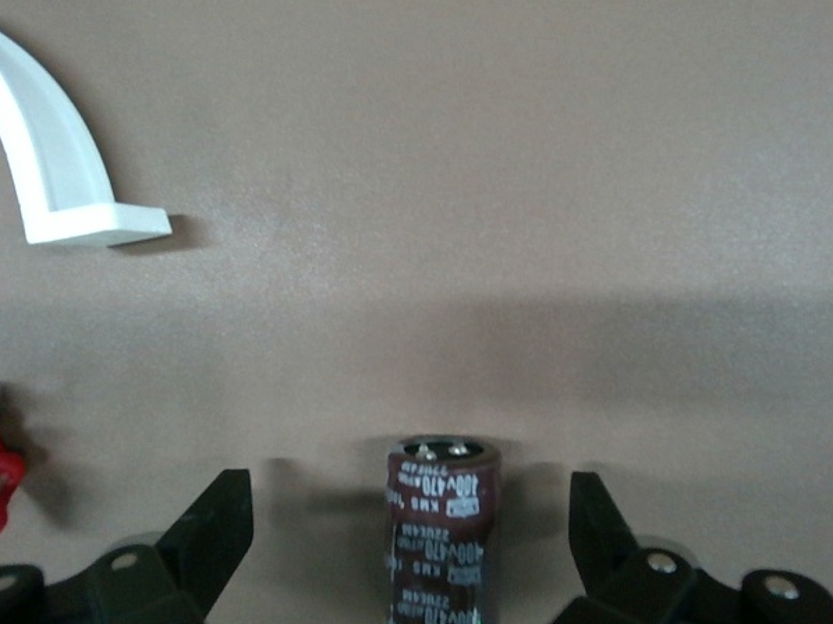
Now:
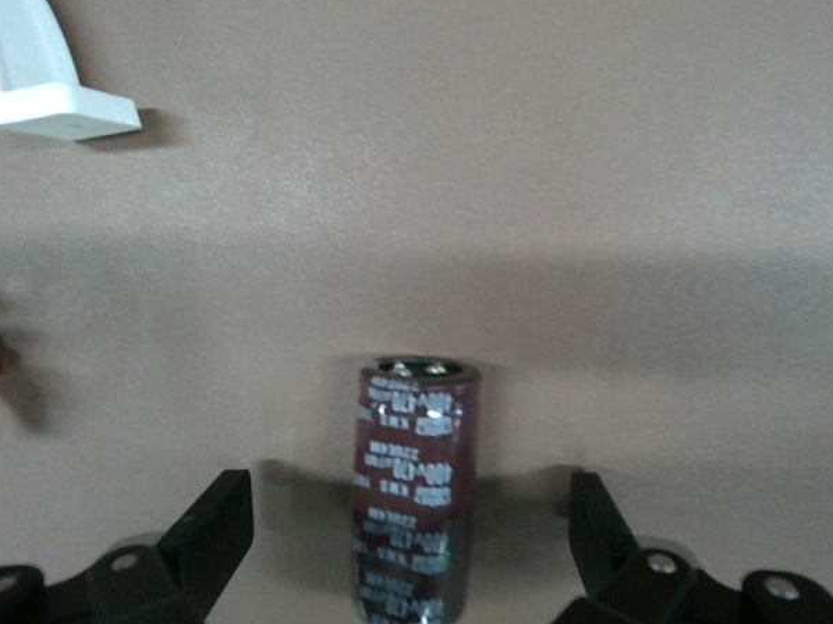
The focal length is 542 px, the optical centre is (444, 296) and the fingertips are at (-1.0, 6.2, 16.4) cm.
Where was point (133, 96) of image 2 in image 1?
[163, 205]
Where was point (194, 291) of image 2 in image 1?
[220, 382]
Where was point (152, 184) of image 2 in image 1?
[180, 284]
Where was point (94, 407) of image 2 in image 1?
[120, 500]
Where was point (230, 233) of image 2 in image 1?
[255, 326]
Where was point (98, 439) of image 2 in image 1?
[124, 532]
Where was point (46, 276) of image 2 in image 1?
[77, 374]
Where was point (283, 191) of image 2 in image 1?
[305, 286]
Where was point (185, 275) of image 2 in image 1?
[212, 366]
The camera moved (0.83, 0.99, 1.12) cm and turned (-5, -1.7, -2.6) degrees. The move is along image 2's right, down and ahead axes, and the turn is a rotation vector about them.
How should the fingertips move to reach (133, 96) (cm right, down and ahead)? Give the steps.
In image 1: (163, 205)
Lens distortion: small
With the camera's turn undone = (163, 205) rotated by (5, 1.7, 2.6) degrees = (183, 145)
Disparity in x = 183 - 133 = 50 px
Pixels from centre = 183 - 444 = -261 px
Depth = (focal length × move right - pixels from centre × move ahead) / disparity = (542 × 0.83 - (-261) × 1.12) / 50 = (449.86 - (-292.32)) / 50 = 742.18 / 50 = 14.8 cm
Right of the camera = (x - centre x) × depth / focal length = (133 - 444) × 14.8 / 542 = -8.5 cm
Down from the camera = (y - centre y) × depth / focal length = (96 - 296) × 14.8 / 542 = -5.5 cm
Offset = (right, down, depth) - fingertips = (-8.5, -5.5, 14.8) - (-1.0, 6.2, 16.4) = (-7.5, -11.7, -1.6) cm
Between the fingers? no
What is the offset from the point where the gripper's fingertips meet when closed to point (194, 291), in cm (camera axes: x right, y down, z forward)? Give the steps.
In image 1: (220, 382)
Lens distortion: small
With the camera's turn undone = (220, 382) rotated by (5, 1.7, 2.6) degrees = (238, 324)
Disparity in x = 238 - 194 = 44 px
Pixels from centre = 238 - 444 = -206 px
Depth = (focal length × move right - pixels from centre × move ahead) / disparity = (542 × 0.83 - (-206) × 1.12) / 44 = (449.86 - (-230.72)) / 44 = 680.58 / 44 = 15.5 cm
Right of the camera = (x - centre x) × depth / focal length = (194 - 444) × 15.5 / 542 = -7.1 cm
Down from the camera = (y - centre y) × depth / focal length = (291 - 296) × 15.5 / 542 = -0.1 cm
Offset = (right, down, depth) - fingertips = (-7.1, -0.1, 15.5) - (-1.0, 6.2, 16.4) = (-6.1, -6.3, -0.9) cm
Between the fingers? no
